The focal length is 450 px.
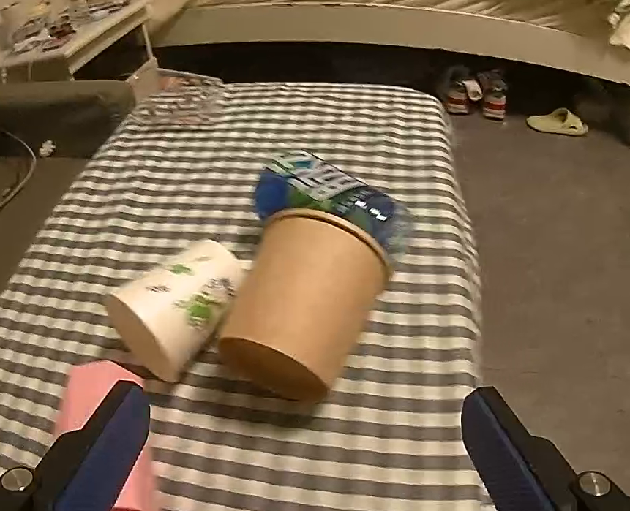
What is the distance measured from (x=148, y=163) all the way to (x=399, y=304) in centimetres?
30.8

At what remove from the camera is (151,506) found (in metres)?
0.21

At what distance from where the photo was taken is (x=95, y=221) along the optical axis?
403 millimetres

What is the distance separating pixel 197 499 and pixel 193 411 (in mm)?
60

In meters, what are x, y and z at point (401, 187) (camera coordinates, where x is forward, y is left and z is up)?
(0.415, -0.081, 0.064)

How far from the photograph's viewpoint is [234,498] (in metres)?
0.23

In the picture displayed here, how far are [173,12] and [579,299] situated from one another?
4.948ft

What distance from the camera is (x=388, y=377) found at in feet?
0.93

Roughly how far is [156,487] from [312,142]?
36.5 centimetres

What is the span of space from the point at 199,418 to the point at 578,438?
30.72 inches

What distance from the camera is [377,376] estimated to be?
11.21 inches

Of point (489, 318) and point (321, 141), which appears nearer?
point (321, 141)

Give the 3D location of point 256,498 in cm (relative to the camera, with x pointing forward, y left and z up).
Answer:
(23.2, 3.3, -13.9)

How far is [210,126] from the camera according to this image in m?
0.50

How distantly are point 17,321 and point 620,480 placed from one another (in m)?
0.97

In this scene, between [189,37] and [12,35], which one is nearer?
[12,35]

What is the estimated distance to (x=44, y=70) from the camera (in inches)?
38.34

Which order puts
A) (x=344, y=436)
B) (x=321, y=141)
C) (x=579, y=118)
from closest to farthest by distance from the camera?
(x=344, y=436) → (x=321, y=141) → (x=579, y=118)

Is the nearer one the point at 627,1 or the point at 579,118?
the point at 627,1

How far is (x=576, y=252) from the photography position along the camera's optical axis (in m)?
1.04

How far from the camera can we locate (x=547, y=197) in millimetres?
1189

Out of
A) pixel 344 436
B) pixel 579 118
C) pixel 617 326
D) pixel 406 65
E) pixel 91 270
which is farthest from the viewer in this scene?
pixel 406 65

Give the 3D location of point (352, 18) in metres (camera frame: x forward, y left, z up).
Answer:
(1.285, -0.120, 0.748)
